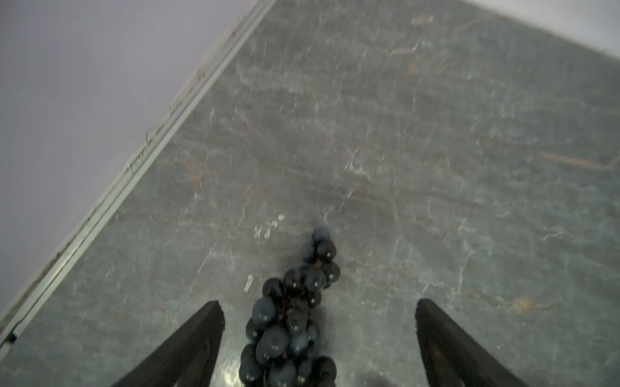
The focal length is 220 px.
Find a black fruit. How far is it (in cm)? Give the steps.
Location: (263, 311)
Edges: (256, 302), (272, 323)
Size in pixels = √((272 - 256)² + (323 - 302)²) = 26 px
Real size ≈ 1.8 cm
Distance = focal length × real size / size in pixels = 220 × 1.8 / 26 = 15.2 cm
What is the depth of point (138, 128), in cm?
28.9
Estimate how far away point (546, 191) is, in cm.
24.9
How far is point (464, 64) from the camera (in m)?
0.30
